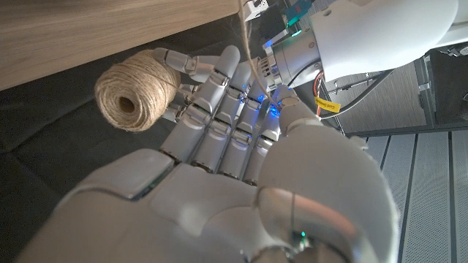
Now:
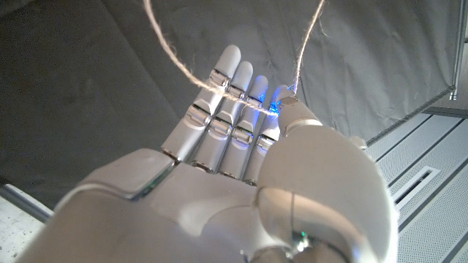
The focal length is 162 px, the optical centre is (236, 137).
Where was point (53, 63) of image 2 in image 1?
out of view
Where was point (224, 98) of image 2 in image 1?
moved
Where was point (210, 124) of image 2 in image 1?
moved
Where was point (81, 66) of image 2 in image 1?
out of view
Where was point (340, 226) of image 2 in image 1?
on the gripper
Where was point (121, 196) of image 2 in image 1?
on the gripper
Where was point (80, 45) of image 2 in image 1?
out of view
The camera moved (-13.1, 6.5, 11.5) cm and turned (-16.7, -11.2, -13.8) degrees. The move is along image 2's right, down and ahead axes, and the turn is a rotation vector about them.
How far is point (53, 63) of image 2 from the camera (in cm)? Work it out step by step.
Match in image 1: out of view, so can't triangulate
Depth by eye ~ 32.6 cm
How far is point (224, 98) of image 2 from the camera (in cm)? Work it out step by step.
Match in image 1: it moved, so can't triangulate
Depth by eye ~ 12.1 cm
